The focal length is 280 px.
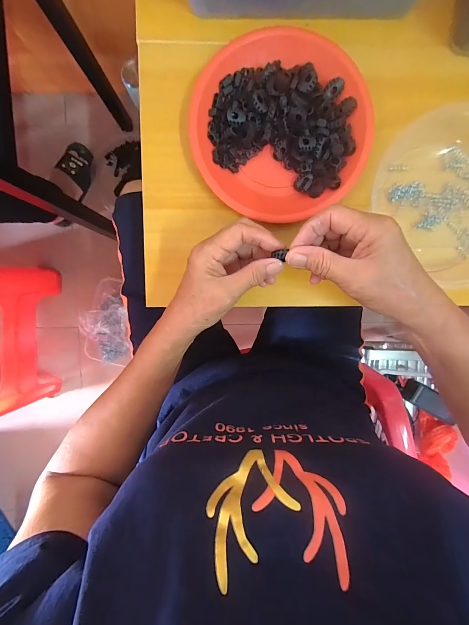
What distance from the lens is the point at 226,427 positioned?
0.250 m

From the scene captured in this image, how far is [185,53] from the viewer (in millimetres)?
305

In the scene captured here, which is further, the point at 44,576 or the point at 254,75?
the point at 254,75

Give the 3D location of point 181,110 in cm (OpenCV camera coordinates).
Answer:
(-6.1, -23.2, 32.3)

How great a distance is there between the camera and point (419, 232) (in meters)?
0.341

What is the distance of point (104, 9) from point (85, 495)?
918 mm

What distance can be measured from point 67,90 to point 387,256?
3.015 feet

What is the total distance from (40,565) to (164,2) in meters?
0.515

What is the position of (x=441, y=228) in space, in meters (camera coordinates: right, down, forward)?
(0.252, -0.102, 0.342)

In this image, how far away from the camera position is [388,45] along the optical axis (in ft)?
1.079

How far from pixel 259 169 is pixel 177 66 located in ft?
0.455

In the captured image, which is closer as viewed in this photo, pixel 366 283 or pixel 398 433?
pixel 366 283

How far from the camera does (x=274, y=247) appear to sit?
0.263 metres

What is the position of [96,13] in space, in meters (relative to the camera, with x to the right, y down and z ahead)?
(-0.303, -0.654, 0.612)

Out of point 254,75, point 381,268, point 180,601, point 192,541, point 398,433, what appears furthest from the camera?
point 398,433

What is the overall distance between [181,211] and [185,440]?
25.3cm

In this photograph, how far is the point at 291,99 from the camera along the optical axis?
0.989 feet

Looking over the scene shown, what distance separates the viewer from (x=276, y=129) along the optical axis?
1.034 ft

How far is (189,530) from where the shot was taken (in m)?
0.158

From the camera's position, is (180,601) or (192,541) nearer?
(180,601)

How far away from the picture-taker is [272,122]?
313 millimetres

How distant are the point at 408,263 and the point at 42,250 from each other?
0.956m

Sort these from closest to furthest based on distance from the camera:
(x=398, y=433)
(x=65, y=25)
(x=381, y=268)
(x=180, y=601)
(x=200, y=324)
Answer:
(x=180, y=601) → (x=381, y=268) → (x=200, y=324) → (x=398, y=433) → (x=65, y=25)
